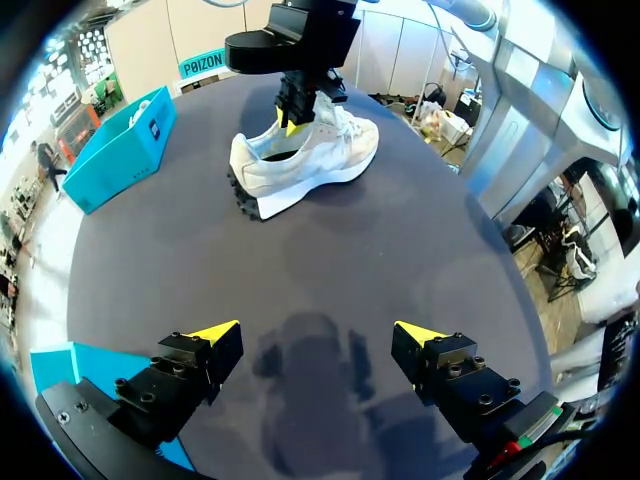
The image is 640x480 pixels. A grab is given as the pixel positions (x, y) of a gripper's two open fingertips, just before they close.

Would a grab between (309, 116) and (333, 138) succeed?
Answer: Yes

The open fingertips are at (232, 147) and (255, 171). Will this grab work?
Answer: No

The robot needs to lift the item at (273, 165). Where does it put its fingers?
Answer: [[216, 167], [269, 149]]

